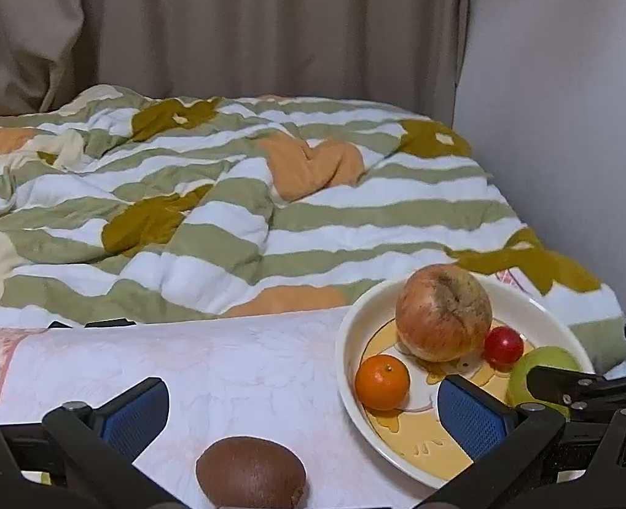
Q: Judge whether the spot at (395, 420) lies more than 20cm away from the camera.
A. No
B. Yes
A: B. Yes
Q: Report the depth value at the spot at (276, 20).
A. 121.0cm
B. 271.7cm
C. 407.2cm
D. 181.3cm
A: A. 121.0cm
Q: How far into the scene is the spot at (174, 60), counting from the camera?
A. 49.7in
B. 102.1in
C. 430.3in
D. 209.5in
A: A. 49.7in
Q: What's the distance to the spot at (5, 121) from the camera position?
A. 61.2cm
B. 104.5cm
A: B. 104.5cm
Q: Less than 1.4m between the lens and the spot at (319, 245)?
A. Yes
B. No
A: A. Yes
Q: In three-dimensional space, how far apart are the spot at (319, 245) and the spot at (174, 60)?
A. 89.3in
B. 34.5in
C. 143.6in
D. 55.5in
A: B. 34.5in
